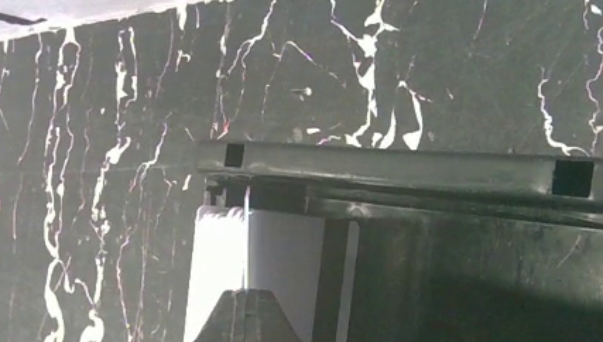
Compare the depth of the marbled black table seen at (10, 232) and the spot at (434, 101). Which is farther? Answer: the marbled black table seen at (10, 232)
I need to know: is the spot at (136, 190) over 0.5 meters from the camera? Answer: no
